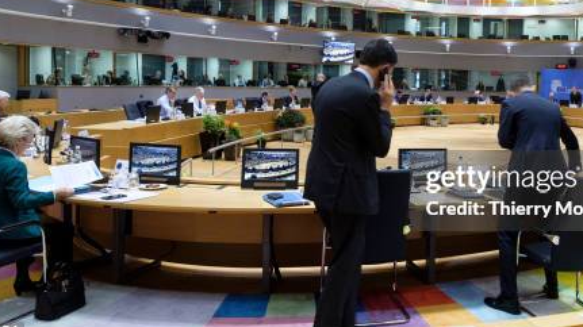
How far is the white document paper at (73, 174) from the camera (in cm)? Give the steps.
Endpoints: (51, 178), (100, 171)
Physical size ≈ 38.1 cm
Size in pixels = √((100 - 51)² + (178 - 171)²) = 49 px
Focal length ≈ 540 px
Depth = focal length × physical size / size in pixels = 540 × 38.1 / 49 = 419.9 cm
